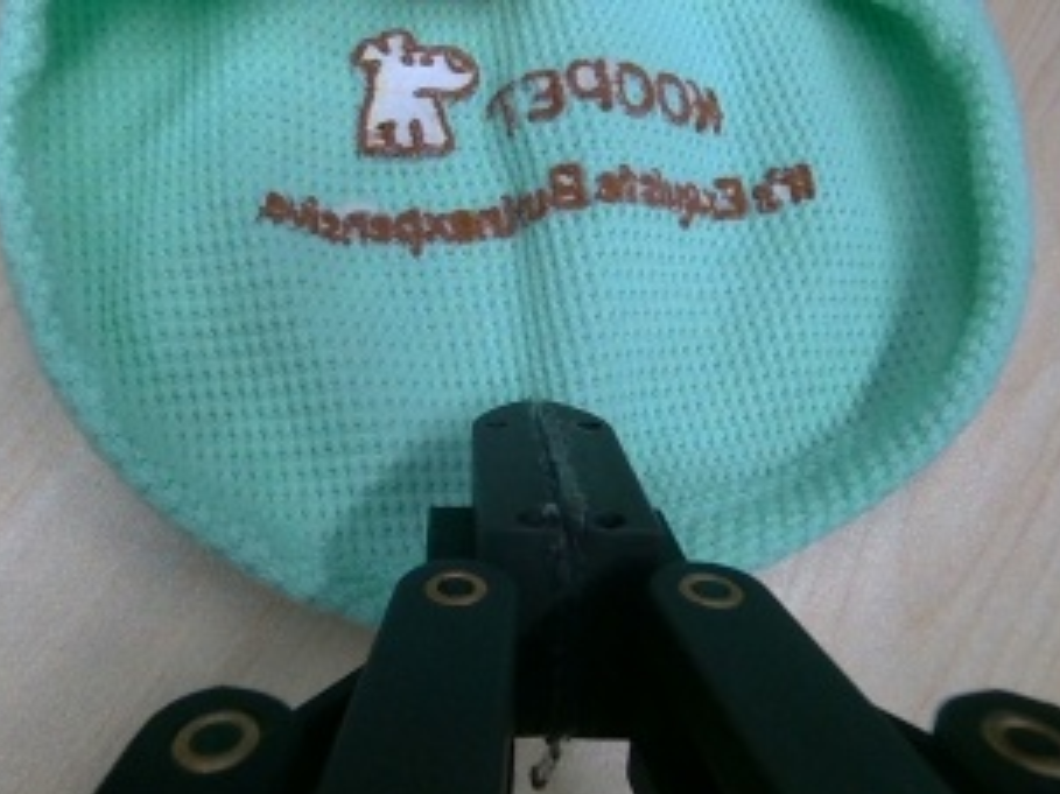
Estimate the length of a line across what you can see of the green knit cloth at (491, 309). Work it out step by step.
Actual size ≈ 13.5 cm
Edges: (26, 309), (1019, 309)
Size in the image = 1019 − 26 = 993 px
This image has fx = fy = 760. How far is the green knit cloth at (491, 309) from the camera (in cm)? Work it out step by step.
Distance = focal length × actual size / size in the image = 760 × 13.5 / 993 = 10.3 cm
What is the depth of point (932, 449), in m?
0.104
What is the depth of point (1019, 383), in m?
0.131
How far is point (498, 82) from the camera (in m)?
0.109
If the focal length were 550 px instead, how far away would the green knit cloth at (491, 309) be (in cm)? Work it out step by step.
Distance = focal length × actual size / size in the image = 550 × 13.5 / 993 = 7.5 cm
